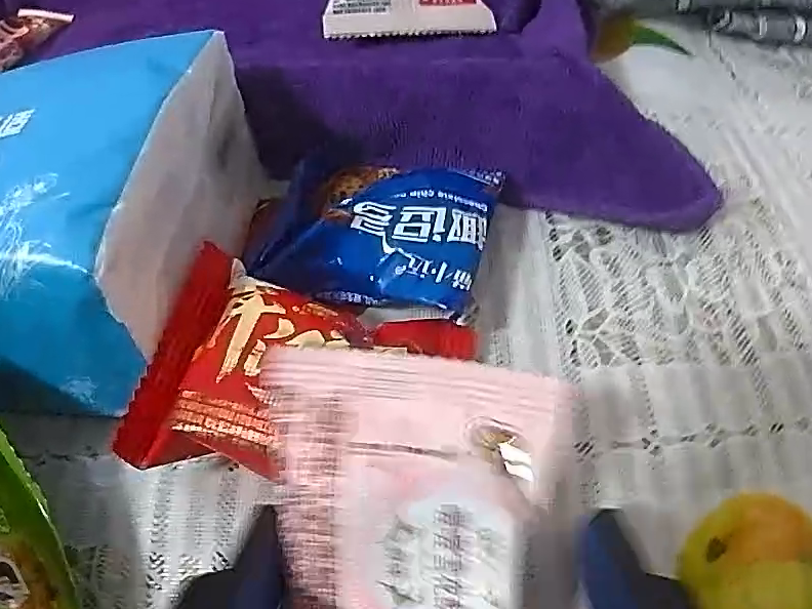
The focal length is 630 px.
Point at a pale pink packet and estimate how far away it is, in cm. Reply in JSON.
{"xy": [421, 469], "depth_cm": 10.5}
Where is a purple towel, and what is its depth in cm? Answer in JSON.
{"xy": [518, 104], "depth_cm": 15.9}
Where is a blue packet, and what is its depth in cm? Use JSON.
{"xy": [370, 233], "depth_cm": 14.7}
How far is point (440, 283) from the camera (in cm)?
14.2
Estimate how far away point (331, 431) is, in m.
0.108
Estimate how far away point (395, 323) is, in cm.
14.2
